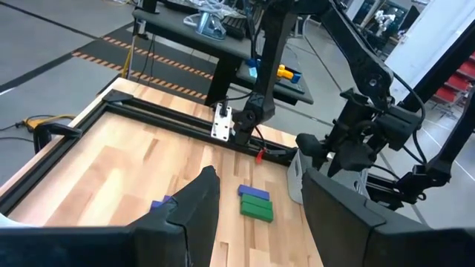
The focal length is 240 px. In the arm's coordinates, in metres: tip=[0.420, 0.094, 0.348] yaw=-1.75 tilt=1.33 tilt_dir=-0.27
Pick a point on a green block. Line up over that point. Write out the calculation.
Green block: at (251, 211)
Where the gripper would land: below the picture
Gap right in the picture ≈ 0.132 m
Gap up in the picture ≈ 0.263 m
Picture right, in the arm's axes = (cos(yaw), sin(yaw)) = (cos(-1.75), sin(-1.75)) = (-0.178, -0.984)
Picture up, in the arm's axes = (-sin(yaw), cos(yaw)) = (0.984, -0.178)
Move = gap right · picture right + gap up · picture up = 0.132 · (-0.178, -0.984) + 0.263 · (0.984, -0.178) = (0.235, -0.177) m
New position = tip + move = (0.420, 0.094) + (0.235, -0.177) = (0.655, -0.083) m
Distance to move = √(0.235² + (-0.177)²) = 0.294 m
Lined up to begin with (within 0.02 m)? 0.294 ≥ 0.02, so no
